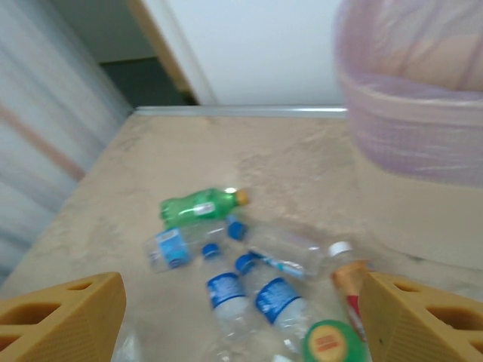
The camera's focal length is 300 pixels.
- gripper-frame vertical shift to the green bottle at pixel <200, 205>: Down 20.8 cm
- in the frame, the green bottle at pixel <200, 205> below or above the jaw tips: Above
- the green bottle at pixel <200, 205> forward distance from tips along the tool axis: 38.3 cm
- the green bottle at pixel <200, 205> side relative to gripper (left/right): Left
